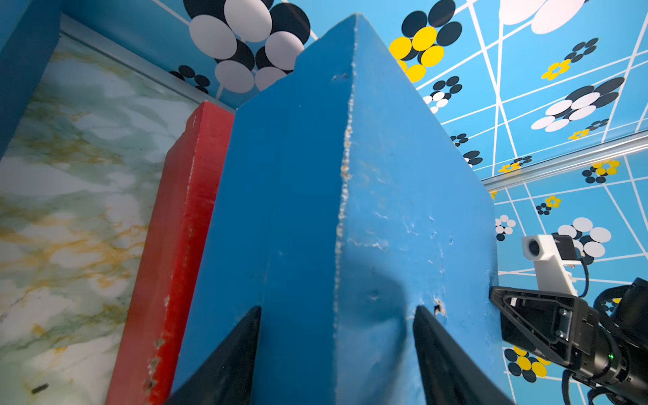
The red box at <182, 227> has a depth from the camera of 17.3 centimetres.
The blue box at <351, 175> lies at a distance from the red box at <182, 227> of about 15.6 centimetres.
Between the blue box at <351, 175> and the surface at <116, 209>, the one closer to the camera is the blue box at <351, 175>.
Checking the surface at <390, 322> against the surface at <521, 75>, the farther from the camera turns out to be the surface at <521, 75>.
